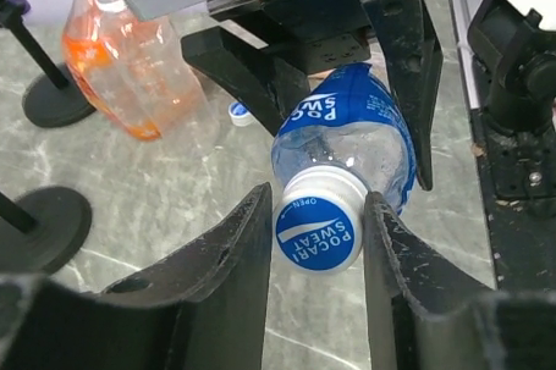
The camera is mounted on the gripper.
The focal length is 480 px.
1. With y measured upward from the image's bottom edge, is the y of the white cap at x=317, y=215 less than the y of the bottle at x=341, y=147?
yes
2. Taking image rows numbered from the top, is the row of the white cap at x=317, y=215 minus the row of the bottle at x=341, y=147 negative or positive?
positive
